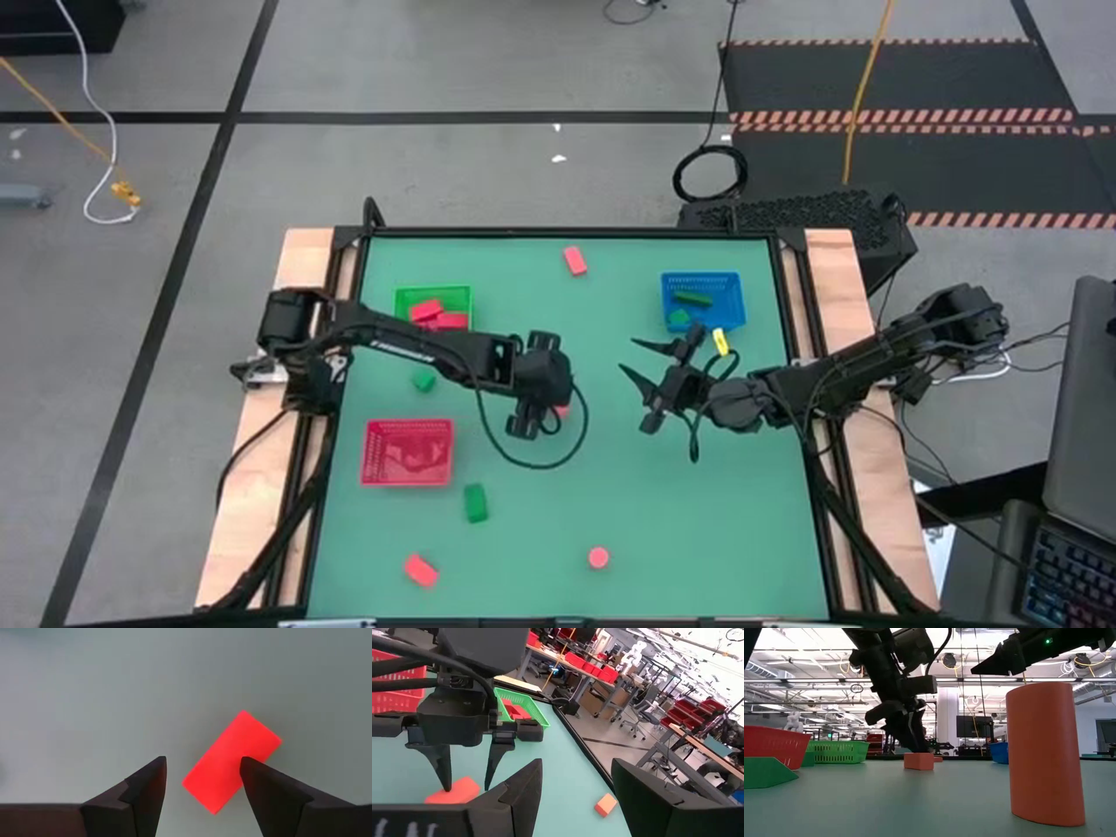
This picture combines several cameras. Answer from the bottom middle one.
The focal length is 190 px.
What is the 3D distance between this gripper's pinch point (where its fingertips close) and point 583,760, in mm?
416

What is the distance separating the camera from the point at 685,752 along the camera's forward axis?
103.73 inches

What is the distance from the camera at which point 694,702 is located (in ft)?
13.164

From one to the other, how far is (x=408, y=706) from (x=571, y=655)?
95.61 inches

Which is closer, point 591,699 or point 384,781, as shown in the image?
point 384,781

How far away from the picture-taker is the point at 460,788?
0.253 meters

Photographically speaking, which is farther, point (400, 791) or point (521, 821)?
point (400, 791)

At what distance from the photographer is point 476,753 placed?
13.86 inches

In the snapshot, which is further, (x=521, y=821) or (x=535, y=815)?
(x=535, y=815)

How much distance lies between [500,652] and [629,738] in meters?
3.765

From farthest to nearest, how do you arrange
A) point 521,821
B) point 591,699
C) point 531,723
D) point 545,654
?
1. point 591,699
2. point 545,654
3. point 531,723
4. point 521,821

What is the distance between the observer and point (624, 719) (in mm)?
4061

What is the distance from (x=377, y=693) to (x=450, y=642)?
0.857 feet

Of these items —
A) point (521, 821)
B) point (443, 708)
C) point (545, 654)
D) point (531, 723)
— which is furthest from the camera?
point (545, 654)

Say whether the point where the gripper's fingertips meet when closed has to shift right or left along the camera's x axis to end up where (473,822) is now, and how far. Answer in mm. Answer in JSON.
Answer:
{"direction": "left", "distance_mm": 28}

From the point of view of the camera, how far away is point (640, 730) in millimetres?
3845

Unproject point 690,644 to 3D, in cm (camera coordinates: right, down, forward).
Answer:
(275.0, -184.2, 390.6)

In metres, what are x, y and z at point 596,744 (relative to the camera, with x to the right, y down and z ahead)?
(0.534, 0.169, 2.693)

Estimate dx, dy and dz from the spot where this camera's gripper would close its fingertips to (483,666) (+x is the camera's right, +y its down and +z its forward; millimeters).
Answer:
(-67, -68, 31)

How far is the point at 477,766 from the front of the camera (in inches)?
12.97

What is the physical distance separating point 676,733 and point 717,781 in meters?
0.755

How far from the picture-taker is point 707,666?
3836 millimetres

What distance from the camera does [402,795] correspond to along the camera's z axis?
0.767 feet

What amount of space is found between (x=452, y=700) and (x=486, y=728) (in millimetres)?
39

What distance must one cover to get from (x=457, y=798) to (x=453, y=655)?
18.4cm

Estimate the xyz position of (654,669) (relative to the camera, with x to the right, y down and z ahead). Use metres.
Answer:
(2.094, -1.409, 4.110)

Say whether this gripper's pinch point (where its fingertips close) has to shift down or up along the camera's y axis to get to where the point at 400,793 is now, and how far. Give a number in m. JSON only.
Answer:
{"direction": "down", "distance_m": 0.058}
